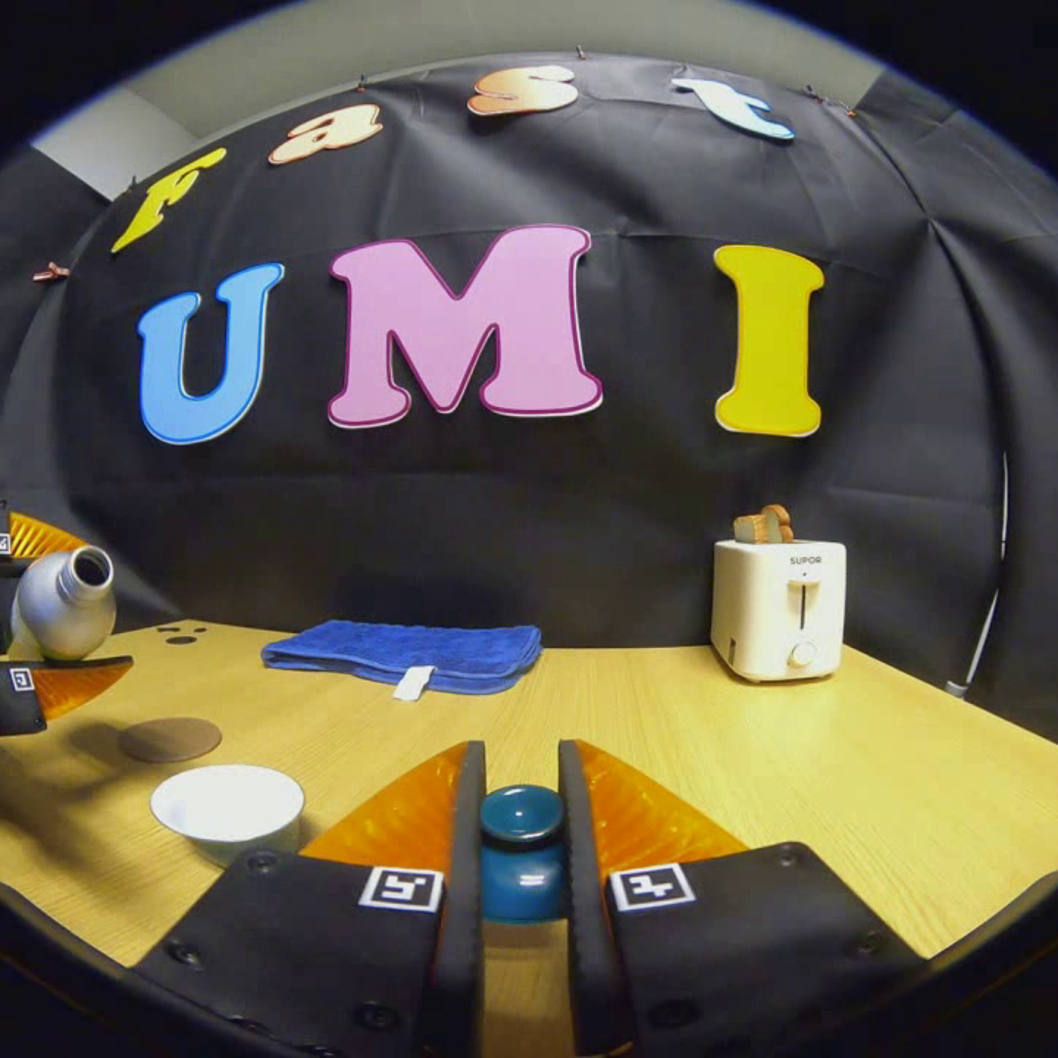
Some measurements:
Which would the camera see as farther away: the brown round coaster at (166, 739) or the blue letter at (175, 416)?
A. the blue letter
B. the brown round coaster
A.
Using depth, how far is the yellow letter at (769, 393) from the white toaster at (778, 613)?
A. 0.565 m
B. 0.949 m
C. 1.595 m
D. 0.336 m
D.
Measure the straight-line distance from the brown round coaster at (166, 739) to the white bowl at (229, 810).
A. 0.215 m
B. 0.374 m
A.
